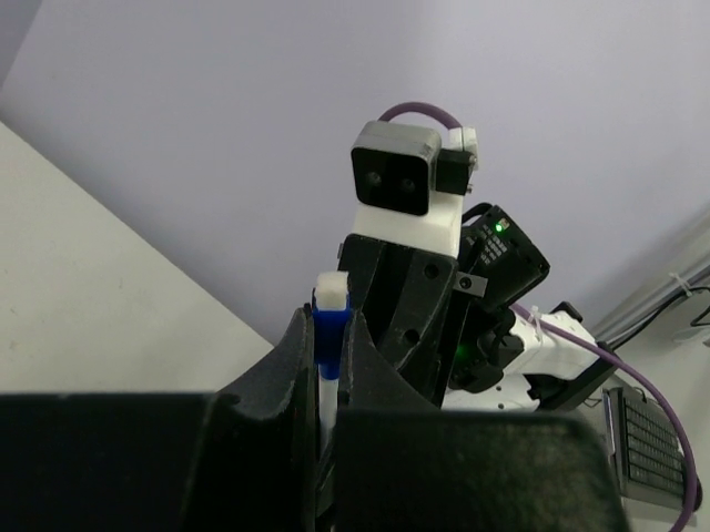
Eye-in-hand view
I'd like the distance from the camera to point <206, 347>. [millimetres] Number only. 648
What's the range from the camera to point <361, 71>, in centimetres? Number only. 64.4
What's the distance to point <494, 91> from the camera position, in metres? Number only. 0.638
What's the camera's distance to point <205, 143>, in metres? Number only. 0.704
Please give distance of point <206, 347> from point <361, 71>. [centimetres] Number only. 47.2
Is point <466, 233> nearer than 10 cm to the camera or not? no
